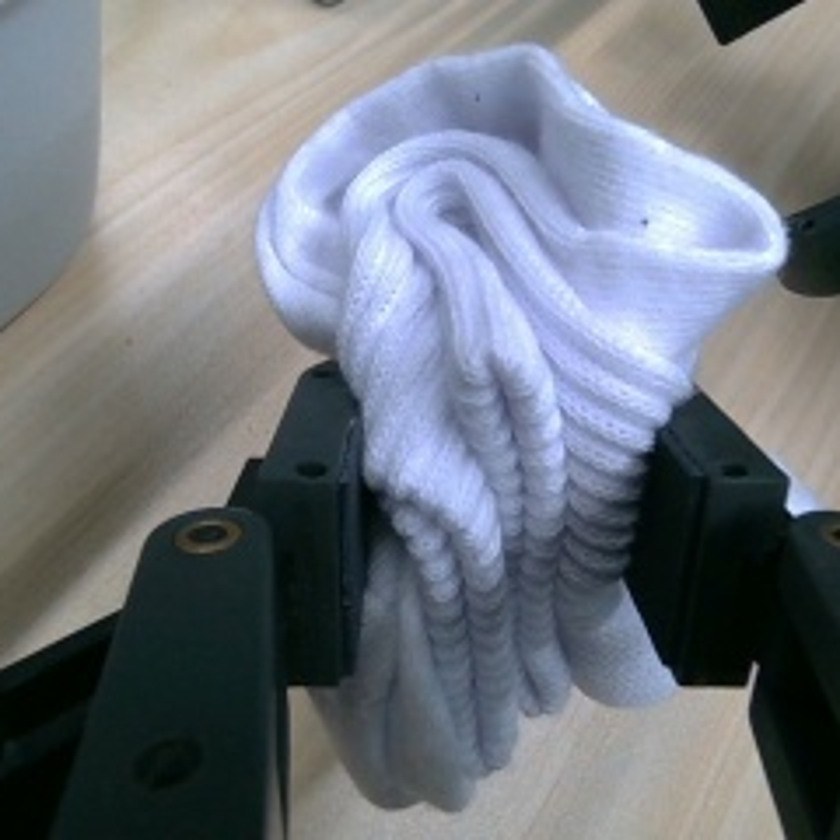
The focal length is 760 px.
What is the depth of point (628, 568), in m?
0.095
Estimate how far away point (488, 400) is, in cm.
8.5
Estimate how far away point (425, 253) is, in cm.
9.1
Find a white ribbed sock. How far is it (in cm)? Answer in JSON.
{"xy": [512, 253], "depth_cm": 8.9}
